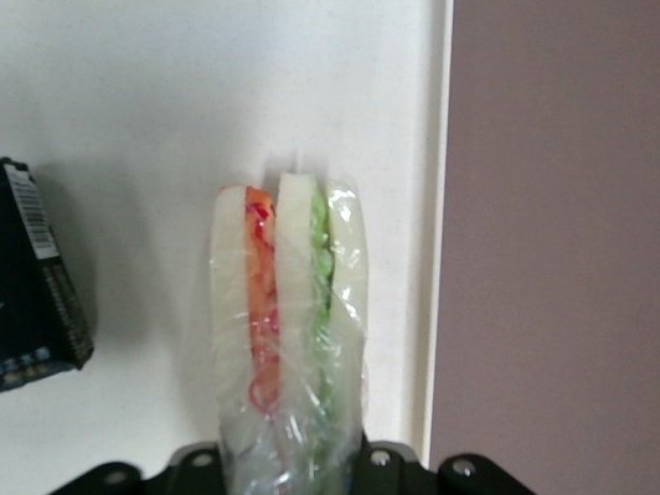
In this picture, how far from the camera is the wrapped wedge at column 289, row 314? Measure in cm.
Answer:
Around 13.7 cm.
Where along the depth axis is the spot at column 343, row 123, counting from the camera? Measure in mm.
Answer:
Around 200 mm.
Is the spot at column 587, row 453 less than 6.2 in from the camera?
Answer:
No.
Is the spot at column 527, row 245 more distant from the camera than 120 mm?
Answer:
Yes.
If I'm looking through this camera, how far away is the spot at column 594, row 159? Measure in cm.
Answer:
Around 23.1 cm.
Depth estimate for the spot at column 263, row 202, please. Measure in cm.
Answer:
Around 16.3 cm.
